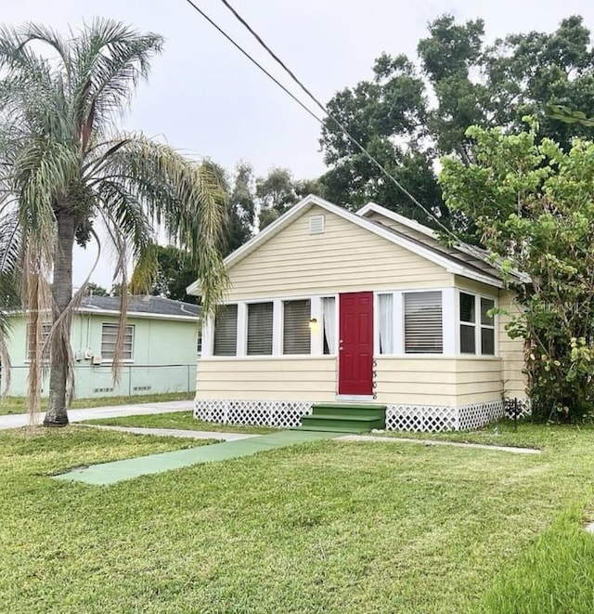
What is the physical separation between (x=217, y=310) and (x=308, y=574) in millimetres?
8814

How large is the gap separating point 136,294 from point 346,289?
3.82 m

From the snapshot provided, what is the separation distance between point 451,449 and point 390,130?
66.4 feet

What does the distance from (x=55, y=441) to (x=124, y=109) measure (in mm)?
5532

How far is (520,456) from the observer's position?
7078mm

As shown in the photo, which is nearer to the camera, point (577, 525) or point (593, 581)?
point (593, 581)

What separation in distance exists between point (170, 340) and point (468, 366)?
41.3ft

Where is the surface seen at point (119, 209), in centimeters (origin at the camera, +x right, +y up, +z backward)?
(-303, 166, -984)

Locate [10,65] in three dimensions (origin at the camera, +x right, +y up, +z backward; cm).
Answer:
(-449, 379, -905)

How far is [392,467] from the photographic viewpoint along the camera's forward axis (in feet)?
20.6

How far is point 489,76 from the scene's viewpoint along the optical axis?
24328mm

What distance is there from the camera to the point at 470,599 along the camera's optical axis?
2936 mm

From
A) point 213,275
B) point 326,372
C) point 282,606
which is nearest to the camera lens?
point 282,606

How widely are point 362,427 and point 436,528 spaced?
5.76 metres

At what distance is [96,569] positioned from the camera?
11.2 feet

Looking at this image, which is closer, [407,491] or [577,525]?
[577,525]

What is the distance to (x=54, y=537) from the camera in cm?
401

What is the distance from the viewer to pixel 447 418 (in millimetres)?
9719

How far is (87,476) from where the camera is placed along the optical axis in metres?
6.11

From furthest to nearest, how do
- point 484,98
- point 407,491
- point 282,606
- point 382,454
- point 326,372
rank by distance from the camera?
point 484,98, point 326,372, point 382,454, point 407,491, point 282,606

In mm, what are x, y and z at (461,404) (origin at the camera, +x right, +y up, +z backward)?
(2815, -1665, -9859)

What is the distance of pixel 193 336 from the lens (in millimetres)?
21031

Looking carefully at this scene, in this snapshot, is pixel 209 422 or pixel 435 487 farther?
pixel 209 422
